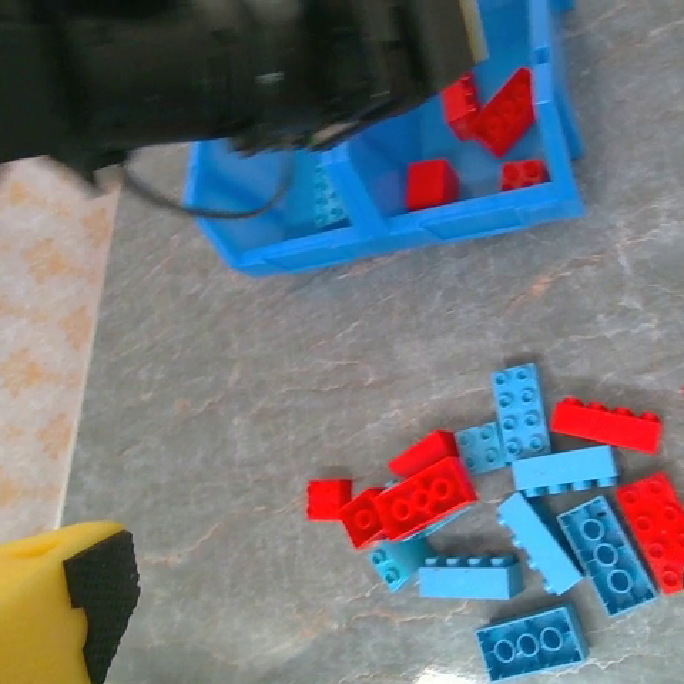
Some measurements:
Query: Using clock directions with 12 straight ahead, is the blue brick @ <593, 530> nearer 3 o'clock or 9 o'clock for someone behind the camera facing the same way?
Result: 3 o'clock
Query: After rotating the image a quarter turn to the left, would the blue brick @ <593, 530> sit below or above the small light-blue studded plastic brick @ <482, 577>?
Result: above
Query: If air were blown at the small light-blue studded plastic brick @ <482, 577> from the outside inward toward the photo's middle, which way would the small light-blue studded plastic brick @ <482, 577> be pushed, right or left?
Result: left
